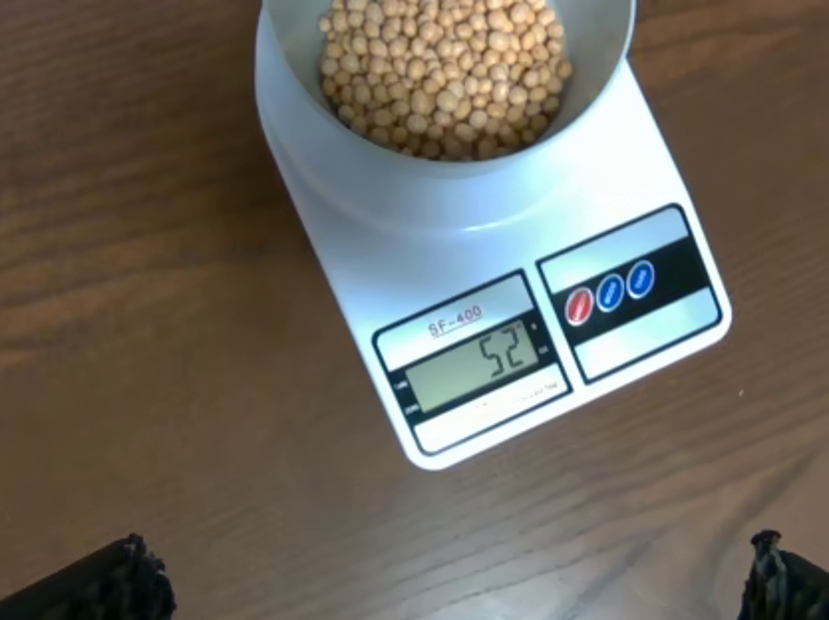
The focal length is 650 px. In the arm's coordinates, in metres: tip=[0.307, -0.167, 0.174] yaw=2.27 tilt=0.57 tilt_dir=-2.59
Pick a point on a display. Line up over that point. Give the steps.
Display: pixel (492, 356)
Where the gripper would land: (417, 481)
Error right in the image ≈ 0.028 m
Error up in the image ≈ 0.052 m
Image right, in the arm's axes = (cos(yaw), sin(yaw)) = (cos(2.27), sin(2.27)) = (-0.644, 0.765)
Image up, in the arm's axes = (-sin(yaw), cos(yaw)) = (-0.765, -0.644)
Move = error right × image right + error up × image up = 0.028 × (-0.644, 0.765) + 0.052 × (-0.765, -0.644) = (-0.058, -0.012) m
Target = tip + move = (0.307, -0.167) + (-0.058, -0.012) = (0.249, -0.179) m
Distance to move = √((-0.058)² + (-0.012)²) = 0.059 m
Lined up before the move (within 0.02 m)? 0.059 ≥ 0.02, so no
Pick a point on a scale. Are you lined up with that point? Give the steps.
Scale: pixel (523, 277)
Where the gripper would land: (417, 481)
Error right in the image ≈ 0.041 m
Error up in the image ≈ 0.084 m
Image right, in the arm's axes = (cos(yaw), sin(yaw)) = (cos(2.27), sin(2.27)) = (-0.644, 0.765)
Image up, in the arm's axes = (-sin(yaw), cos(yaw)) = (-0.765, -0.644)
Move = error right × image right + error up × image up = 0.041 × (-0.644, 0.765) + 0.084 × (-0.765, -0.644) = (-0.091, -0.023) m
Target = tip + move = (0.307, -0.167) + (-0.091, -0.023) = (0.216, -0.190) m
Distance to move = √((-0.091)² + (-0.023)²) = 0.094 m
Lined up (within 0.02 m)? 0.094 ≥ 0.02, so no
